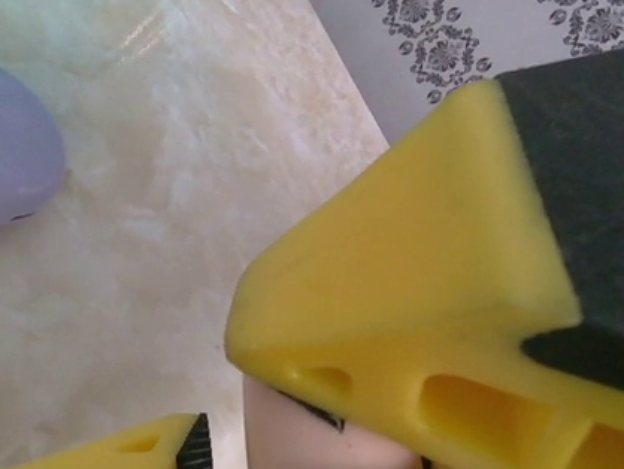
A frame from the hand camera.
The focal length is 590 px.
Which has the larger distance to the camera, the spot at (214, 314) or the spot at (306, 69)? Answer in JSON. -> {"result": "spot at (306, 69)"}
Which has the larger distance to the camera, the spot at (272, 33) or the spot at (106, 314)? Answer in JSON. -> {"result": "spot at (272, 33)"}
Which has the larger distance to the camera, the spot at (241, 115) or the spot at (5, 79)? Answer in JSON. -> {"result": "spot at (241, 115)"}
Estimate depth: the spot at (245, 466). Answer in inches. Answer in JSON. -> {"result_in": 7.7}
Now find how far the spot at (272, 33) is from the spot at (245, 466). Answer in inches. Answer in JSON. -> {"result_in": 12.6}
